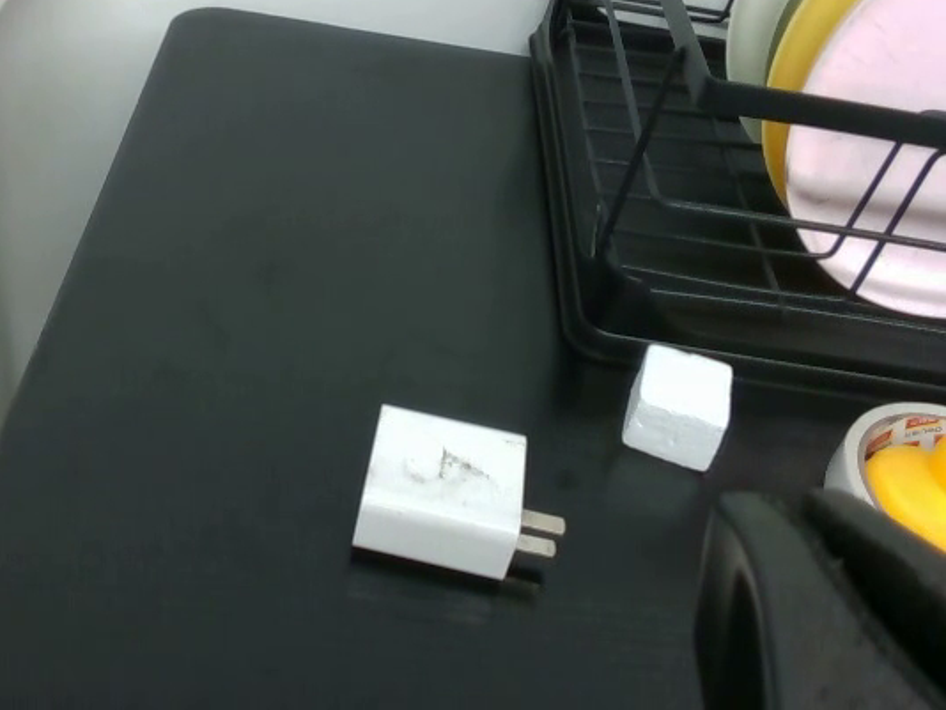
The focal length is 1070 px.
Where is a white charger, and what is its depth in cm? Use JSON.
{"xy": [443, 494], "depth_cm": 35.2}
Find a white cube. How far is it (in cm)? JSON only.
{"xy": [675, 408], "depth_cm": 41.0}
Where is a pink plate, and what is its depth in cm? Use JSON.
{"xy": [872, 73], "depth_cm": 46.2}
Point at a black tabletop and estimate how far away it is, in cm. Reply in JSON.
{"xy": [273, 285], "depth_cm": 47.2}
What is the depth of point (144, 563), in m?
0.345
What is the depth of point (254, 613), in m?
0.336
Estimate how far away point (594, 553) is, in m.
0.378
